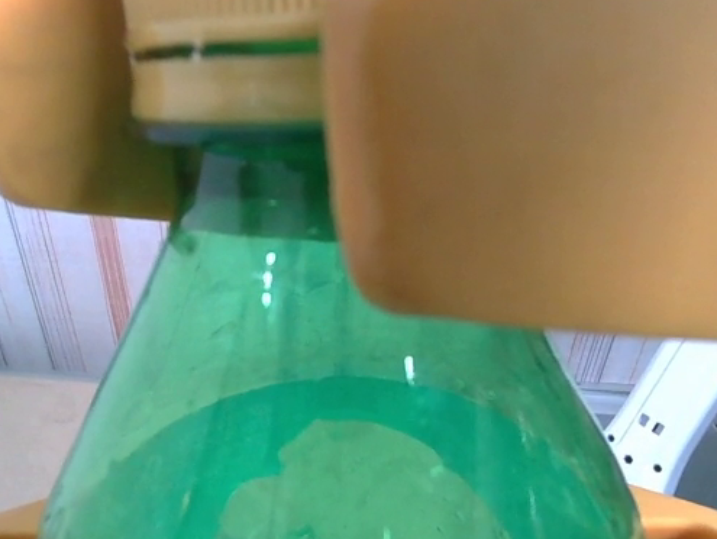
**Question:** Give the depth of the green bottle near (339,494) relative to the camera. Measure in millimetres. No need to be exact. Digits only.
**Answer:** 49

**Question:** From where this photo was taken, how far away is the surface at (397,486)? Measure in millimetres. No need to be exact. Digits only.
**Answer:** 50

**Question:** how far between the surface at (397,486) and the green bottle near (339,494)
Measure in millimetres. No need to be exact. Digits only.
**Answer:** 5

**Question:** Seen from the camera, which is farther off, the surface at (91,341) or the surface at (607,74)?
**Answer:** surface at (91,341)

